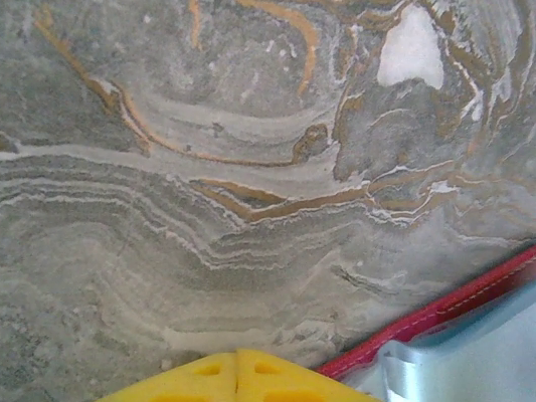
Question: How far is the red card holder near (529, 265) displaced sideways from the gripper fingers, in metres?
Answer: Right: 0.096 m.

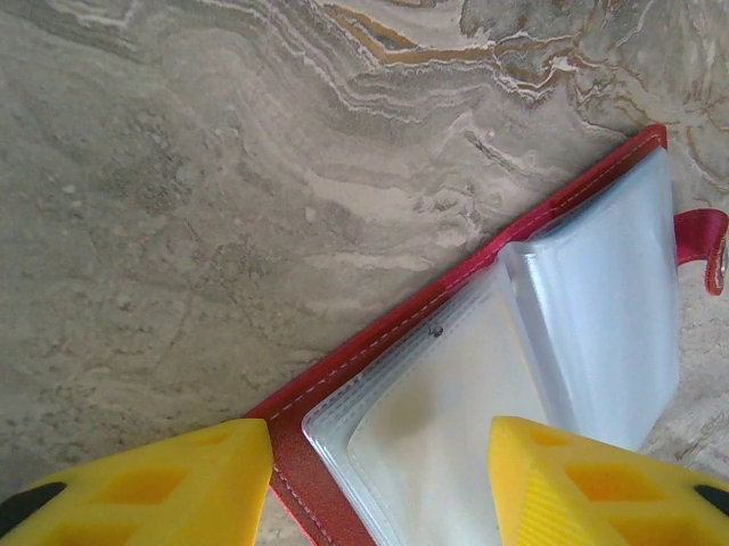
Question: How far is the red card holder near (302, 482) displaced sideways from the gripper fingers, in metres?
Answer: Left: 0.017 m.

